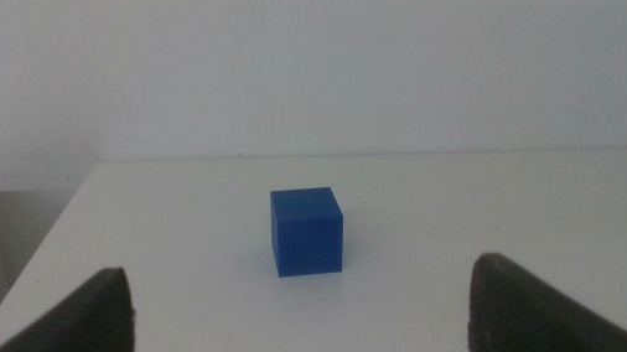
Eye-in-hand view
- Does the spot at x=512, y=44 appear deeper in the image than the spot at x=404, y=317? Answer yes or no.
- Yes
- The spot at x=115, y=321 and the spot at x=88, y=262: which one is nearer to the camera?
- The spot at x=115, y=321
- Guess how far the spot at x=518, y=213 is from the lens.
- Approx. 55.0 cm
- For the log: distance between the spot at x=88, y=262 and the spot at x=115, y=321?
- Approx. 40.3 cm
- What distance separates the spot at x=424, y=169 from the camera?
- Approx. 63.8 cm
- Camera-to-spot at x=221, y=192 range?
- Approx. 59.2 cm
